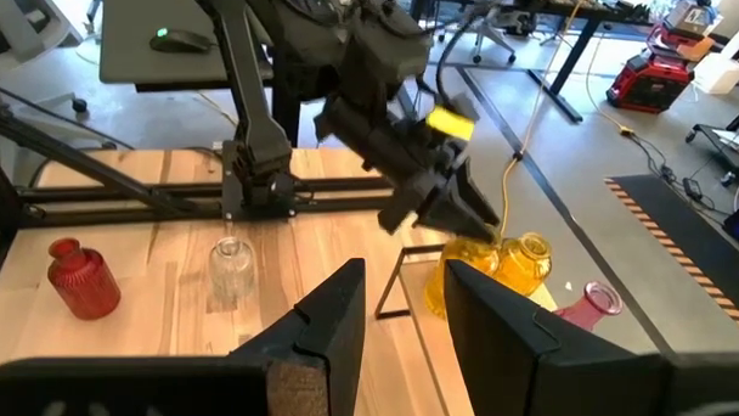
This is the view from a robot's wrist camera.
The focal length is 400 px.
From this vantage point, how far off is the spot at pixel 157,211? Reply in plain English. -> I'd estimate 2.2 ft.
How far does the spot at pixel 157,211 sit from the spot at pixel 653,114? Reply in plain English. -> It comes to 13.4 ft.
What's the z-distance of the spot at pixel 492,122 from the camera? Reply in plain English. -> Roughly 9.3 ft from the viewpoint.
Determine whether the spot at pixel 592,138 or the spot at pixel 58,235 is closer to the camera. Reply in plain English. -> The closer one is the spot at pixel 58,235.
Estimate the distance between the camera and the spot at pixel 653,114. Reply in plain English. -> Somewhere near 11.3 ft.
